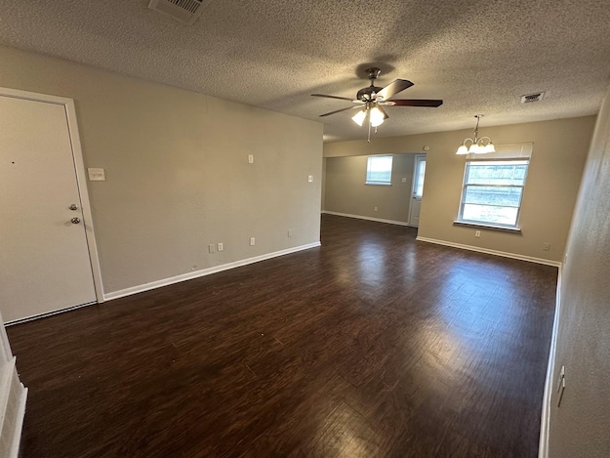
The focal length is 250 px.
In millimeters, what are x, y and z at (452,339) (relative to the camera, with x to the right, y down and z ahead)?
(1333, 997, 2252)

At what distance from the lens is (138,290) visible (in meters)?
3.02

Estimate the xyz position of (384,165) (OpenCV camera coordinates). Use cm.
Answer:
(246, -197, 772)

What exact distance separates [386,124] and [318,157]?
1397 millimetres

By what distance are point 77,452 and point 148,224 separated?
7.22 ft

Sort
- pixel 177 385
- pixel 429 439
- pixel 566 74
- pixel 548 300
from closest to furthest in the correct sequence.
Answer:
pixel 429 439 < pixel 177 385 < pixel 566 74 < pixel 548 300

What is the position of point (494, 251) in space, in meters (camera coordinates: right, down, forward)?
(3.63, 0.43, 4.75)

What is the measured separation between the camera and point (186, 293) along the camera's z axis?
3.02 m

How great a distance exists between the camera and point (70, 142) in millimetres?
2415

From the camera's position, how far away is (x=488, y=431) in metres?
1.44

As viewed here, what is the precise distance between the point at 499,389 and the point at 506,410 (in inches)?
7.2

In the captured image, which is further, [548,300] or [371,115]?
[548,300]

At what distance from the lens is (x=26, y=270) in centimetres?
236

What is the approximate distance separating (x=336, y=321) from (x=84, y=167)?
2.96 meters

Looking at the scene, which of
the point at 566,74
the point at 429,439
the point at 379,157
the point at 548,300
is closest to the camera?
the point at 429,439

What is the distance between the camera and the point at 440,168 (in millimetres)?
5237

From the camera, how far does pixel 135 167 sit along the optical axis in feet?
9.23

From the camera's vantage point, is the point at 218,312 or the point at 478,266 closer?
the point at 218,312

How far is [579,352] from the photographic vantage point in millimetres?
1037

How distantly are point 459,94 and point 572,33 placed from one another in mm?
1273

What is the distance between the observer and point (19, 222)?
2271 mm

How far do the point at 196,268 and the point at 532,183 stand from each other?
5.63m
